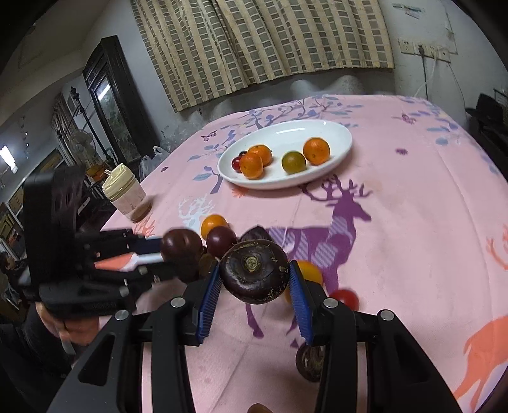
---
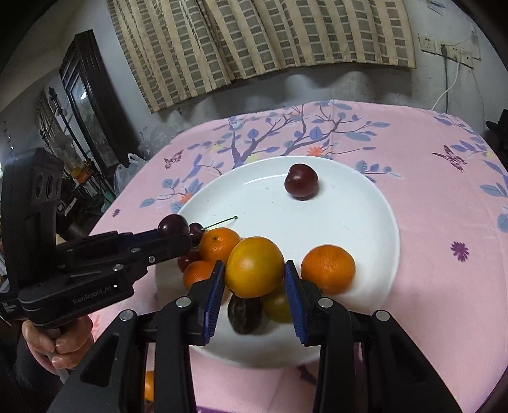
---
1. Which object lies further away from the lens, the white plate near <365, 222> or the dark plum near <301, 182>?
The dark plum is the farther one.
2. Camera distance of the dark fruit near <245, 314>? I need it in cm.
12.6 cm from the camera.
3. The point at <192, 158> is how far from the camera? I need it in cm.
About 40.8 cm.
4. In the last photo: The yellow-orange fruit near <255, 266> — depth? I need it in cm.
About 10.7 cm from the camera.
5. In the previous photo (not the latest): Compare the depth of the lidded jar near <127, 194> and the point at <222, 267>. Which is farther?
I'd go with the lidded jar near <127, 194>.
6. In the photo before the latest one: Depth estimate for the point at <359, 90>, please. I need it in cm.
76.9 cm from the camera.
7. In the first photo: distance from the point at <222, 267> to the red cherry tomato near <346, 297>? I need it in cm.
The distance is about 9.4 cm.
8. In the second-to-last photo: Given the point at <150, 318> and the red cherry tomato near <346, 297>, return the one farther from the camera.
The red cherry tomato near <346, 297> is the more distant one.
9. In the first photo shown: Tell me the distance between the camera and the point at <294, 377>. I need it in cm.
Close to 11.3 cm.
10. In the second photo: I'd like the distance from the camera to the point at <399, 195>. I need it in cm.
It's roughly 19.1 cm from the lens.
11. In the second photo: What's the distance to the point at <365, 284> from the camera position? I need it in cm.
It's about 13.3 cm away.
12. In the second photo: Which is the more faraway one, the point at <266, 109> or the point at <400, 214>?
The farther one is the point at <266, 109>.
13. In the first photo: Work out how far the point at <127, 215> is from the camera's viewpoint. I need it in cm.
About 36.7 cm.
